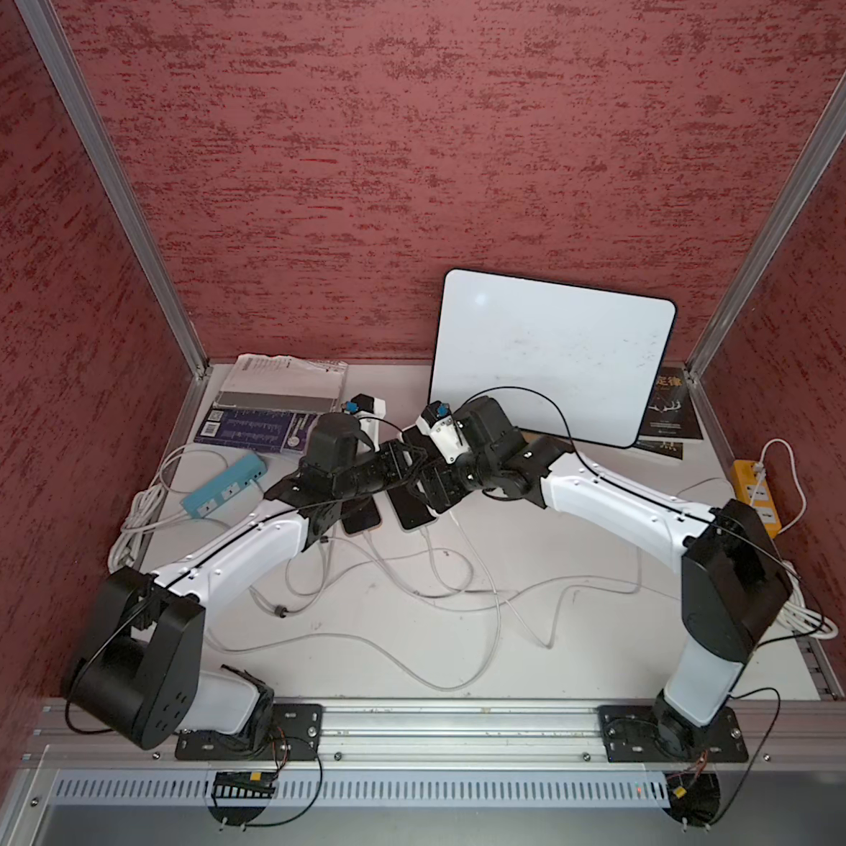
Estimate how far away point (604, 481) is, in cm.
57.1
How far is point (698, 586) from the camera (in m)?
0.472
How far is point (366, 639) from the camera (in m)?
0.839
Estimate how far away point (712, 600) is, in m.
0.467
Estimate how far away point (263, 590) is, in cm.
89.0
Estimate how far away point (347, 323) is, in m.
1.186
